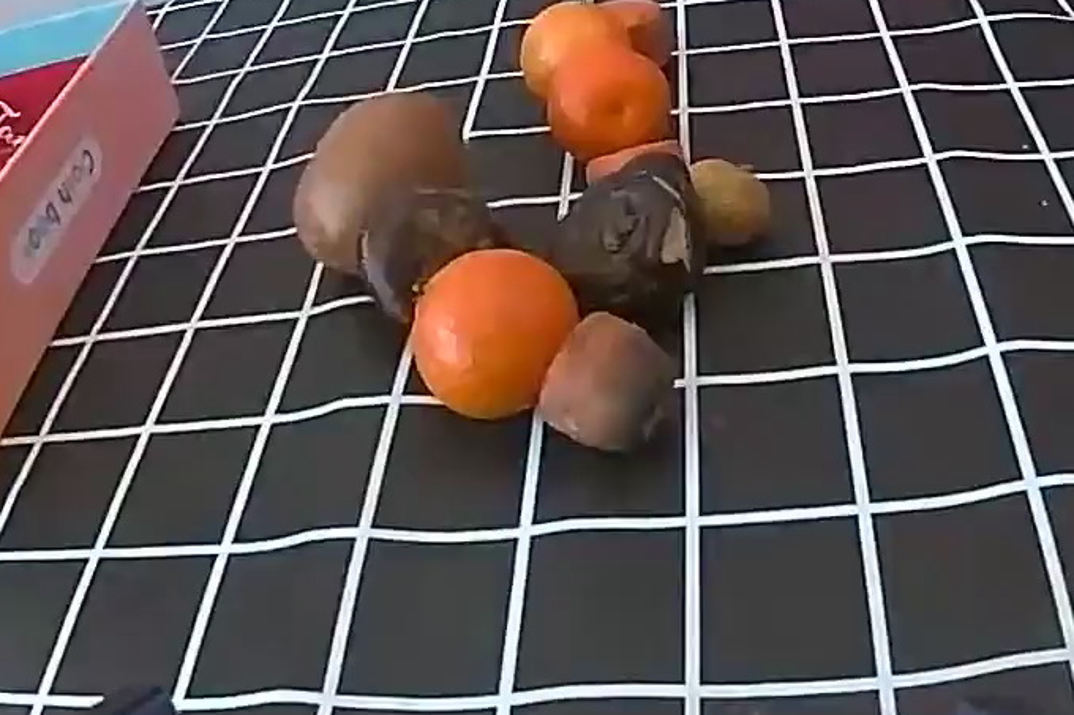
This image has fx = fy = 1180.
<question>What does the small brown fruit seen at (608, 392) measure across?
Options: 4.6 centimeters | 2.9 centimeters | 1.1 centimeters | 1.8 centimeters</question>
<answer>2.9 centimeters</answer>
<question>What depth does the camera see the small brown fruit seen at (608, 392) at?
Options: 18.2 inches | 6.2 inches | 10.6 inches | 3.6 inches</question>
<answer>10.6 inches</answer>
